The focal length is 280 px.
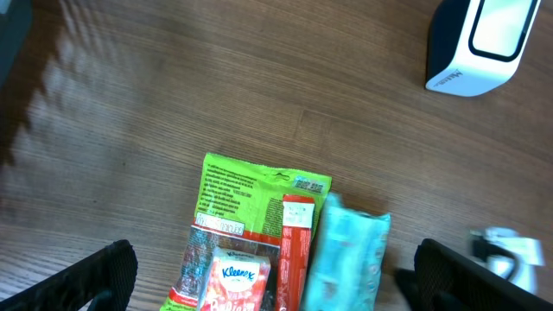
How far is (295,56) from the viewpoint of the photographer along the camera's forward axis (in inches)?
13.17

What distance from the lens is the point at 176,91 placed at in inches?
11.86

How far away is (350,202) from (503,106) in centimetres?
27.6

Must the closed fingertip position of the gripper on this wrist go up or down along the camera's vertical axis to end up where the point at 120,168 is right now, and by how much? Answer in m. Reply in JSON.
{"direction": "up", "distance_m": 0.022}

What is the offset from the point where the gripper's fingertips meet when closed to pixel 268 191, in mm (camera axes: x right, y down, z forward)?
(-8, 3, 198)

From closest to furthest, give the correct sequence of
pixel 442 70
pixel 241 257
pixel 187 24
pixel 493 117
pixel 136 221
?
pixel 241 257 < pixel 136 221 < pixel 187 24 < pixel 442 70 < pixel 493 117

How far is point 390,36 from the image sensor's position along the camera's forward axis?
366mm

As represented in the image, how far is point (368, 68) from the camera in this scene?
0.355m

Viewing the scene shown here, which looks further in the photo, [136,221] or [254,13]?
[254,13]

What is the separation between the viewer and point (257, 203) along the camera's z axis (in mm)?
288

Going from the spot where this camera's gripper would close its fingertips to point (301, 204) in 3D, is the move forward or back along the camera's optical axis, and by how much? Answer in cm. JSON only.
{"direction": "forward", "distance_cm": 19.4}

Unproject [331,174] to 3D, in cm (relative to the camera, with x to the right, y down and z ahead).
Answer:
(6.4, 2.1, 33.2)

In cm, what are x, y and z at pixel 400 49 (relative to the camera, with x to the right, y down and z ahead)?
(16.3, -14.0, 36.8)

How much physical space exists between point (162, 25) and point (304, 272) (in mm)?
302

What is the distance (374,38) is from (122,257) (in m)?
0.373

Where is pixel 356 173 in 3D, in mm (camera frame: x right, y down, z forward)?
(96, 21, 339)

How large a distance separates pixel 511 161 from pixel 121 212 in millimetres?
503

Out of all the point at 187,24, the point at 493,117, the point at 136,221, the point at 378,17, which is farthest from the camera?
the point at 493,117

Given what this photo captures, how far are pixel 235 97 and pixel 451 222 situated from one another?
0.317 meters

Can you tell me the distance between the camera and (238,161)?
0.951 feet

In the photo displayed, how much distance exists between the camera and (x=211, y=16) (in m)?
0.316

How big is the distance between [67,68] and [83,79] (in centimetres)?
1.8

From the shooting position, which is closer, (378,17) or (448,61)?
(448,61)

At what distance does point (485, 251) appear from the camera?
24.7 cm

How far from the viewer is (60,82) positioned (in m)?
0.277

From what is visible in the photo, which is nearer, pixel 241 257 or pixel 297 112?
pixel 241 257

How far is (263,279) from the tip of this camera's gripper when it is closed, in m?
0.173
